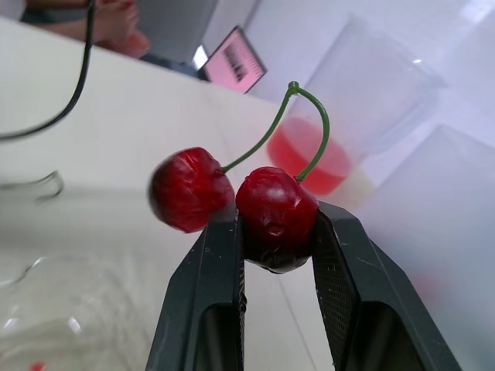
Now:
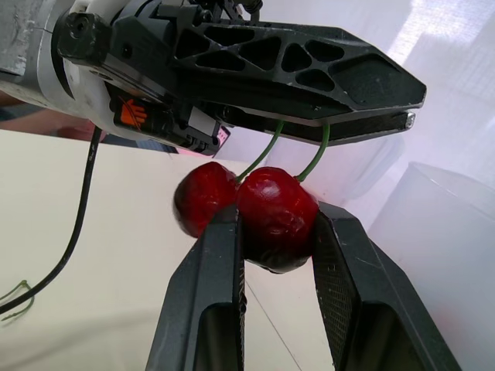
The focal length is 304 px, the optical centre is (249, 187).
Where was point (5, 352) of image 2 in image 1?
[39, 226]
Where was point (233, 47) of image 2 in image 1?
moved
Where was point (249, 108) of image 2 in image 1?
moved
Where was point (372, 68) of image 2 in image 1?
moved
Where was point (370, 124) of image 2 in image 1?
moved
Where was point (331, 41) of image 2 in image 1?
moved
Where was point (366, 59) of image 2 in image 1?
moved
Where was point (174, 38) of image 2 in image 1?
moved
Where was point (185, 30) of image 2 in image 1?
moved
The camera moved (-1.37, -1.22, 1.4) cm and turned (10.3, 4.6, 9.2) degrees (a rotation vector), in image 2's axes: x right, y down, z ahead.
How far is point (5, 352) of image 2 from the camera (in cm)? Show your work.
Match in image 1: (39, 226)
Lens distortion: small
Corrected for the turn = (39, 226) rotated by (-10.3, -4.6, -9.2) degrees = (3, 328)
Shift in y = 328 - 352 = -24 px
Pixels from centre = 328 - 187 = 141 px
Depth = (focal length * move down - pixels from centre * move ahead) / shift = (304 * (-1.22) - 141 * 1.4) / (-24) = (-370.88 - 197.4) / (-24) = -568.28 / (-24) = 23.7 cm
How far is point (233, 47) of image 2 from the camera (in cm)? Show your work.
Match in image 1: it moved, so can't triangulate
Depth: about 8.8 cm
